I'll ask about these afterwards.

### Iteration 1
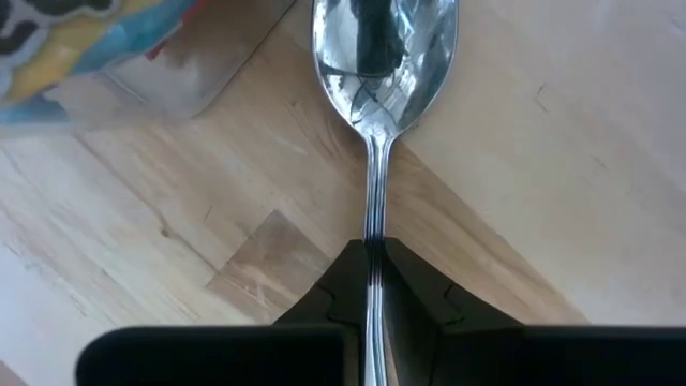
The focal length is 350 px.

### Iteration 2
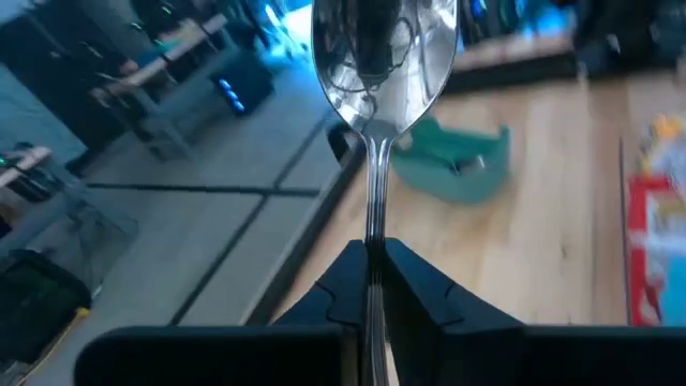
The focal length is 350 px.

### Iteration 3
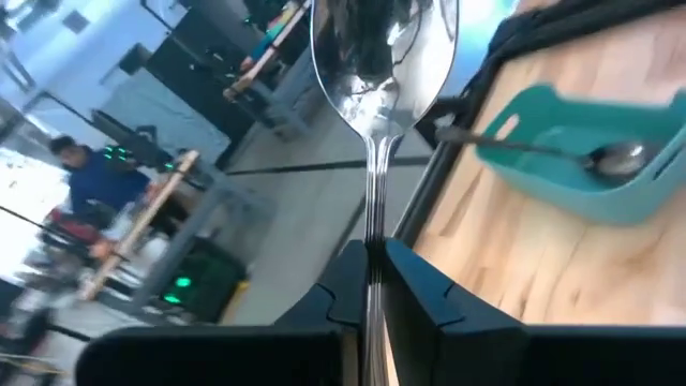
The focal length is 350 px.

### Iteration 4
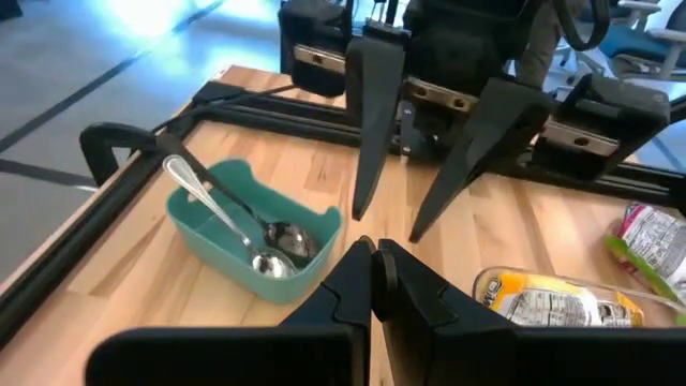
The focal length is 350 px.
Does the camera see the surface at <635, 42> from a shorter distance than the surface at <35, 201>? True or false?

False.

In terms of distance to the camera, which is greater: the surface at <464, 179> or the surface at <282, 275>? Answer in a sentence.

I'd go with the surface at <282, 275>.

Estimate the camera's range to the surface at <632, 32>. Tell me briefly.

Maybe 213.4 centimeters.

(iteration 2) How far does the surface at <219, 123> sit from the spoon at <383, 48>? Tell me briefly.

Roughly 414.8 centimeters.

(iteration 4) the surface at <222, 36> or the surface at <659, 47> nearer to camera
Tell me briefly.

The surface at <659, 47>, by the look of it.

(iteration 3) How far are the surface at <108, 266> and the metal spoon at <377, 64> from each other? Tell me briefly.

291.3 centimeters

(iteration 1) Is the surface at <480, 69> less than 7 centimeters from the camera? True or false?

False.

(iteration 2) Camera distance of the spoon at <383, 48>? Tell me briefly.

9.6 centimeters, roughly.

